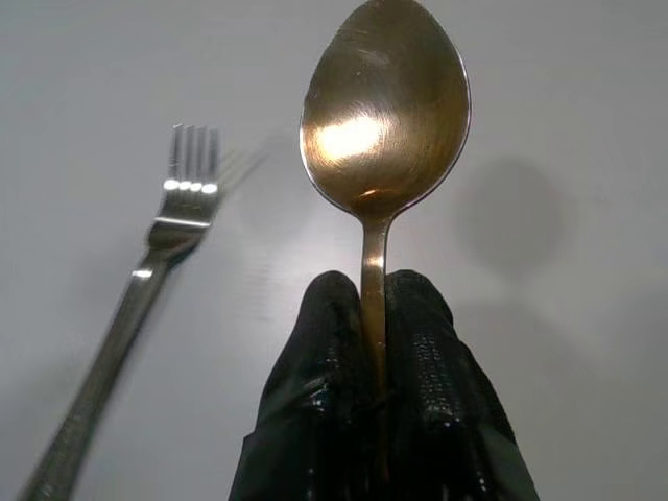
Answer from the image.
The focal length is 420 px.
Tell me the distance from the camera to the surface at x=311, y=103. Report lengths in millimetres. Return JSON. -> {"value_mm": 121}
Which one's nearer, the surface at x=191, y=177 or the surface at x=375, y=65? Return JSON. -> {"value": "surface at x=375, y=65"}
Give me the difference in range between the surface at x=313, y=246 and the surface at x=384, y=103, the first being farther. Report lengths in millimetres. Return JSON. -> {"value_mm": 68}
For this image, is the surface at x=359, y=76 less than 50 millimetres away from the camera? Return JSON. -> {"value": false}
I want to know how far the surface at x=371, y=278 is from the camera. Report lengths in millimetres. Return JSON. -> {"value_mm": 99}
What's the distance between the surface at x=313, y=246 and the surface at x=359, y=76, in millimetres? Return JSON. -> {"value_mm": 82}
